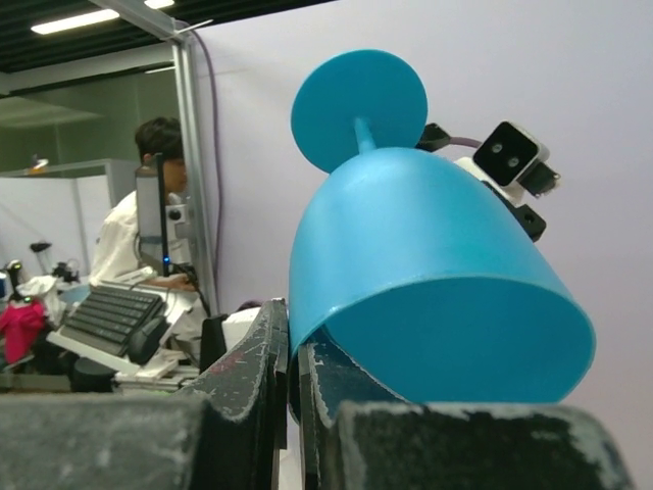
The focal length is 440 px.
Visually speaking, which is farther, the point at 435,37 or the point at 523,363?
the point at 435,37

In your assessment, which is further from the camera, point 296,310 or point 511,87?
point 511,87

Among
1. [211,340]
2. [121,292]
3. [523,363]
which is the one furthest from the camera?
[121,292]

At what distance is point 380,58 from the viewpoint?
21.6 centimetres

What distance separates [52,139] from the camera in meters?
3.738

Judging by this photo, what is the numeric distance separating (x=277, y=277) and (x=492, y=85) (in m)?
0.504

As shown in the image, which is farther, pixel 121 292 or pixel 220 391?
pixel 121 292

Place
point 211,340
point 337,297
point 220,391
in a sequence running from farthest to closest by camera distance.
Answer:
point 211,340 > point 337,297 > point 220,391

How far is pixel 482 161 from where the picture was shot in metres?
0.371

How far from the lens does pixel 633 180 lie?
70.1 cm

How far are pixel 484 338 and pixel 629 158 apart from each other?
2.310 ft

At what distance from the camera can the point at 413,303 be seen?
0.525 feet

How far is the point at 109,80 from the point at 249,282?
137.38 inches

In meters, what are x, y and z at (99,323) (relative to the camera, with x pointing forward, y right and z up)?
(0.934, -0.496, -0.170)

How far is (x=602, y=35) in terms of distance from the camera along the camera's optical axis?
68.3 centimetres

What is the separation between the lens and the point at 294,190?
0.826m

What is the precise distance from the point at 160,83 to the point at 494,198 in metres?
3.860

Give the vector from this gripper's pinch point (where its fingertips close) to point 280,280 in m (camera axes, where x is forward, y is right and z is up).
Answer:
(0.710, -0.080, -0.047)

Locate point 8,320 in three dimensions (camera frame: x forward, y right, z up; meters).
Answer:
(2.714, -2.050, -0.484)

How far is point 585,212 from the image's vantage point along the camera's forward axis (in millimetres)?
722

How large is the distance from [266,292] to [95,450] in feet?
2.765

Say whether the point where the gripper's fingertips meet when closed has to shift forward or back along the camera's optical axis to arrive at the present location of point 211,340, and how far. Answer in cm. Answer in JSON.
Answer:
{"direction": "forward", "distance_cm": 41.1}

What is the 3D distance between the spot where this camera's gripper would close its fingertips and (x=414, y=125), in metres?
0.133

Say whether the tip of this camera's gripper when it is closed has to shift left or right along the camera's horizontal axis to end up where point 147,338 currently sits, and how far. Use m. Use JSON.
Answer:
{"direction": "left", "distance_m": 0.317}

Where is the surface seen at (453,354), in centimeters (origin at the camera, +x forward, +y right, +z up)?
(15.4, 4.4, -3.8)

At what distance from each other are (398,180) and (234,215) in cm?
75.5

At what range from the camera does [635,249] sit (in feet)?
2.343
